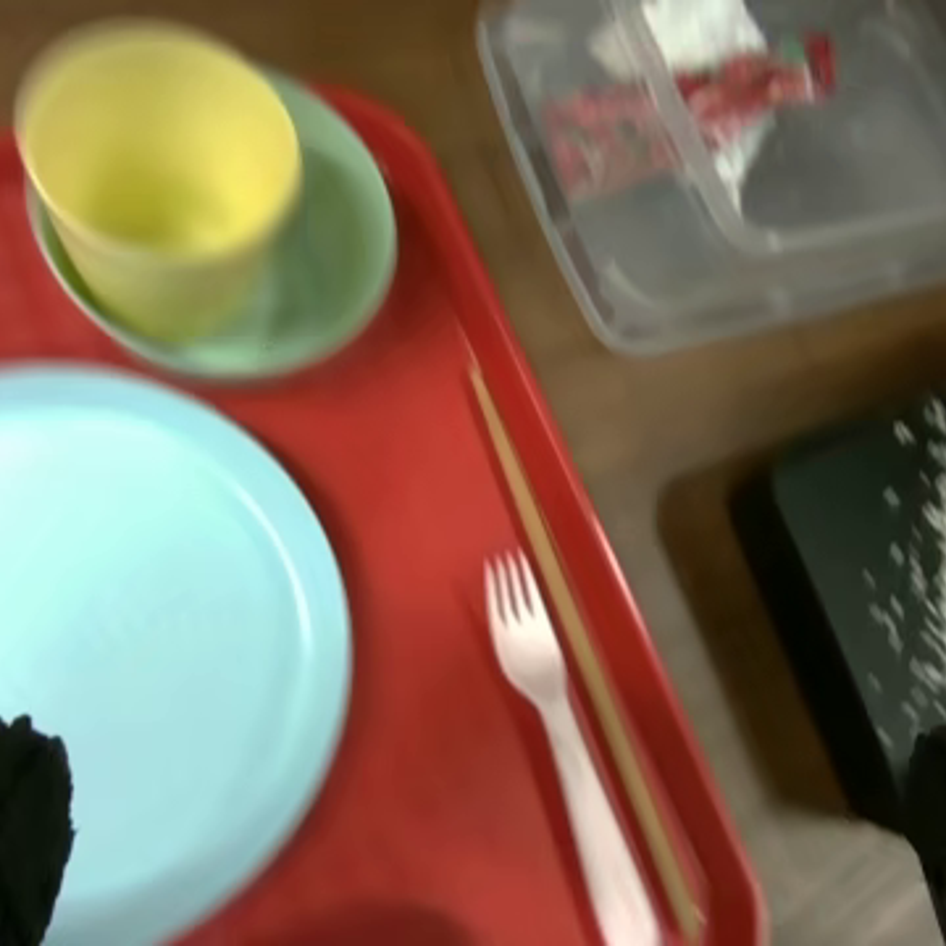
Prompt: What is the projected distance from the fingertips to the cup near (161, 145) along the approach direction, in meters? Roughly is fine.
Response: 0.22 m forward.

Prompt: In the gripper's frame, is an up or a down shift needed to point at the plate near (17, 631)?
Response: Move the gripper down.

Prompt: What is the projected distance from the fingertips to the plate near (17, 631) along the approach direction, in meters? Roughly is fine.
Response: 0.15 m forward.

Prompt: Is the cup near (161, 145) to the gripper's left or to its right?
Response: The answer is left.

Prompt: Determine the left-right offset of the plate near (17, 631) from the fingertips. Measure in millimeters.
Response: Around 154 mm to the left.

